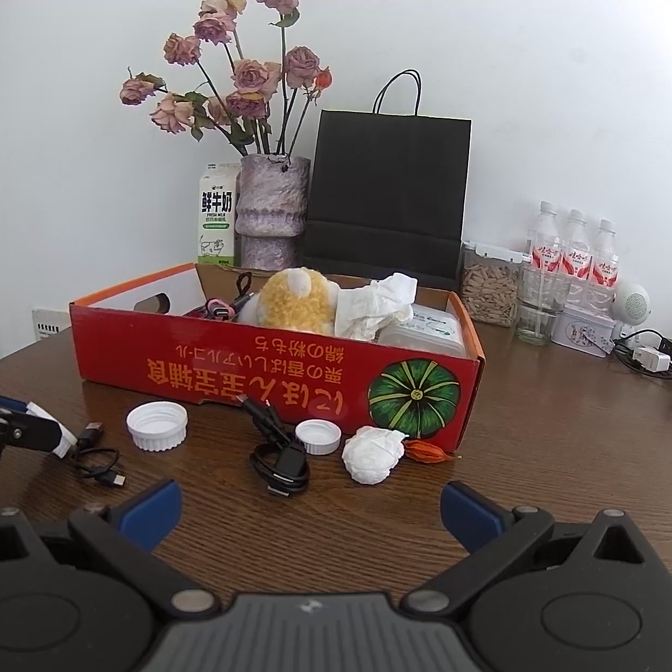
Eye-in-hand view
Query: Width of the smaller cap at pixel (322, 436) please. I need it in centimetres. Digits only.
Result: 2.9
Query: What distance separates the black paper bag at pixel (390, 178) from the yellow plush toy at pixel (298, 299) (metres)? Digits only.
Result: 0.413
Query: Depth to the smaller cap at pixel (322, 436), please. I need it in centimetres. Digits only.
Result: 26.3
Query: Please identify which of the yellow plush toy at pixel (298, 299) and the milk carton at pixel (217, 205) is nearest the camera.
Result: yellow plush toy
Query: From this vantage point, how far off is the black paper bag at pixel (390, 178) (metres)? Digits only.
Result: 0.567
